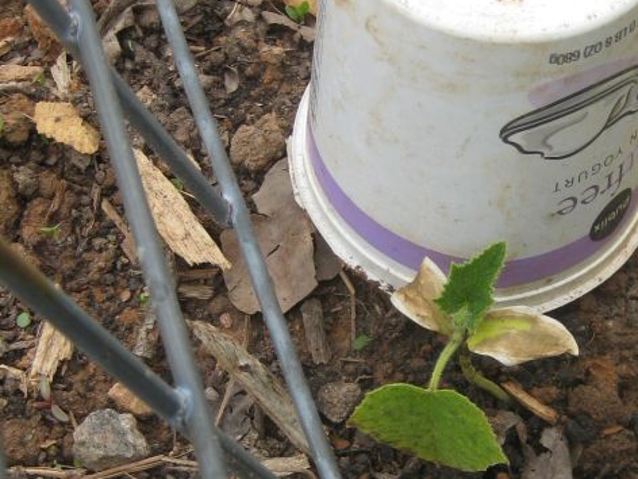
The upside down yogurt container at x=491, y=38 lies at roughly 48.4 centimetres from the camera.
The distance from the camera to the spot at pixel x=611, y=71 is 50.5 centimetres.
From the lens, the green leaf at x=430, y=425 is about 51.7 centimetres away.
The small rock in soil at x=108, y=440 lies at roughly 55.0 centimetres from the camera.
